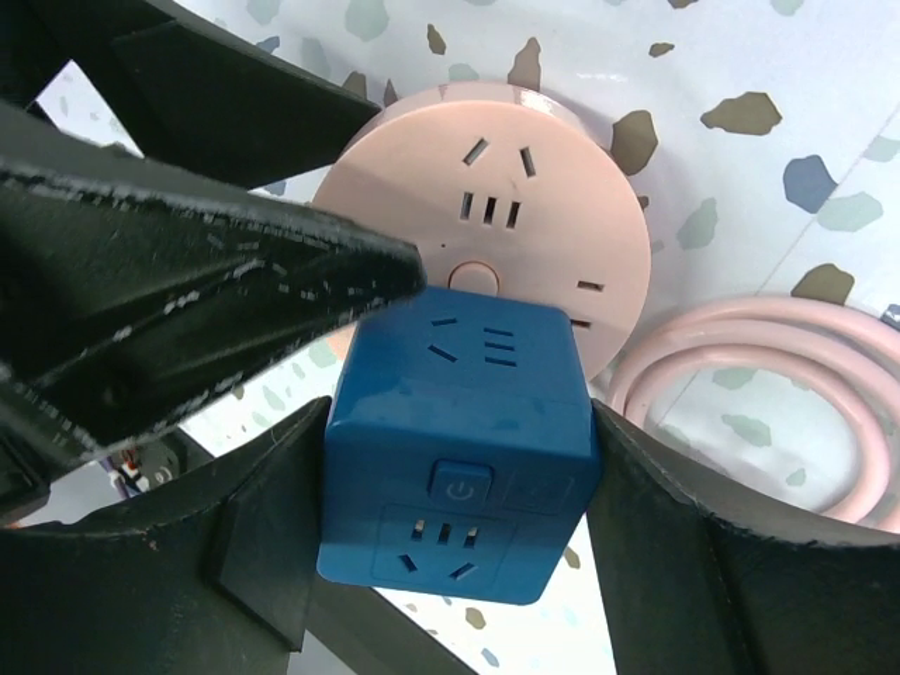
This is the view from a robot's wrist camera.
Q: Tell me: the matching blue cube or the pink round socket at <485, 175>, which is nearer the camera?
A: The matching blue cube.
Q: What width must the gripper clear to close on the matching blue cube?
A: 5.6 centimeters.
